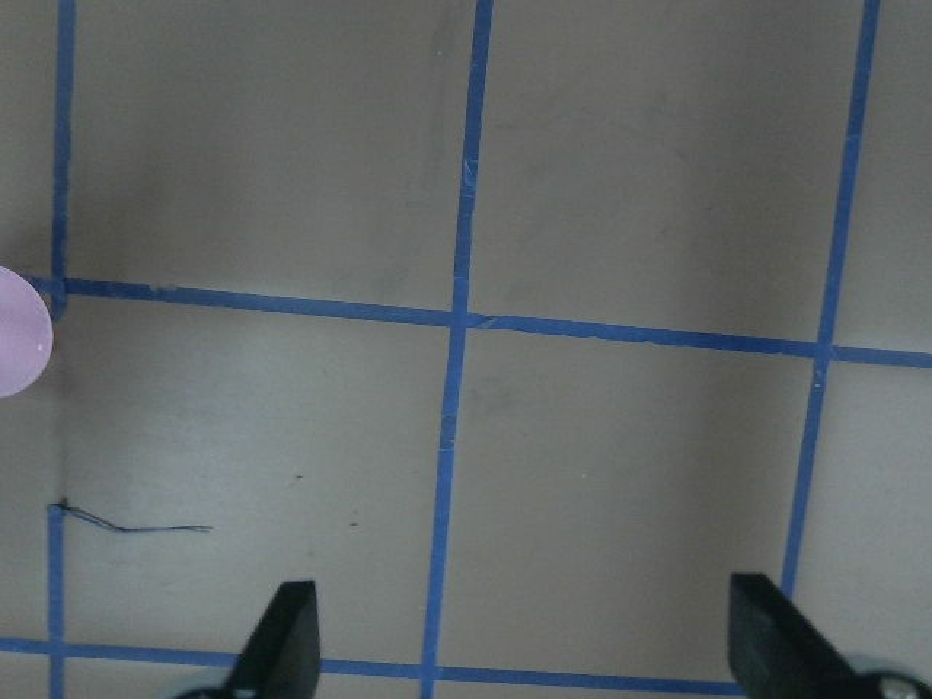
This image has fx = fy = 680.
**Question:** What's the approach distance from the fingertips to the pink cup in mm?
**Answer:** 255 mm

